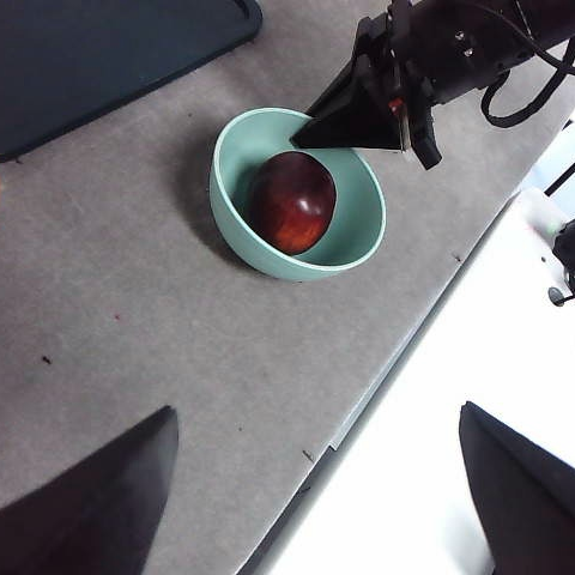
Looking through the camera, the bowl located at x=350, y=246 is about 371 mm away.
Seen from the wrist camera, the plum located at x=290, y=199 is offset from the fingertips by 19 mm to the left.
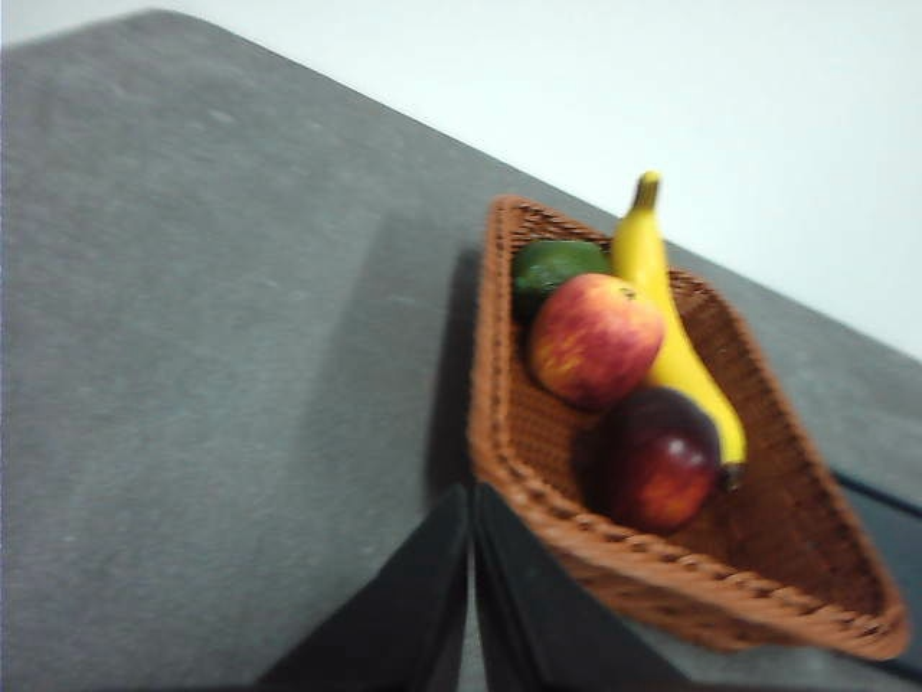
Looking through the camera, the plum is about 281 mm away.
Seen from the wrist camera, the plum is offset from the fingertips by 78 mm to the right.
